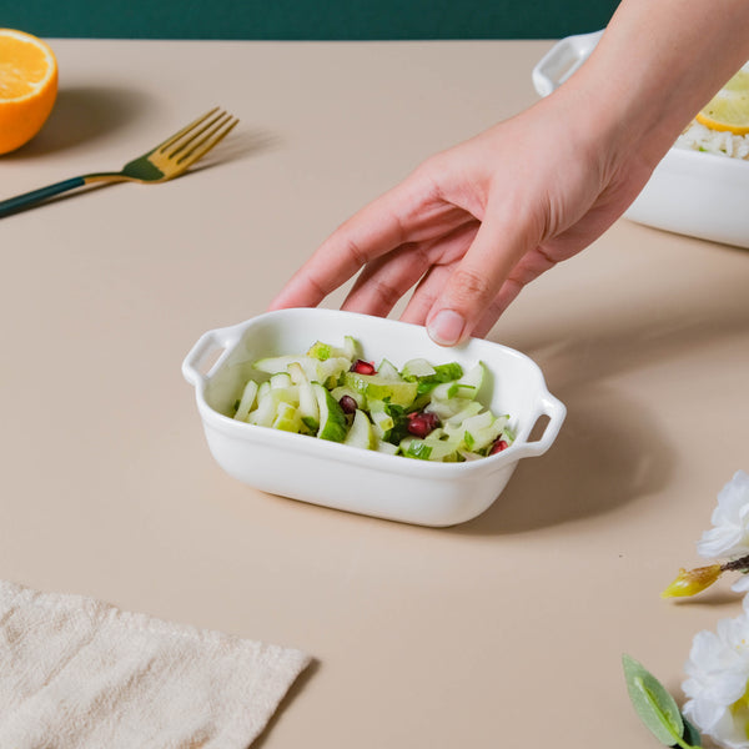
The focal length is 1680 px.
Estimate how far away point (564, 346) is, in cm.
86.0
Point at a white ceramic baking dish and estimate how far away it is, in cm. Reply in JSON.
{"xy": [351, 462], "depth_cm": 69.4}
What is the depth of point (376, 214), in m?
0.845
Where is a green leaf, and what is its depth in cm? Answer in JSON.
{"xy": [653, 703], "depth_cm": 63.0}
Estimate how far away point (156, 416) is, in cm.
79.5
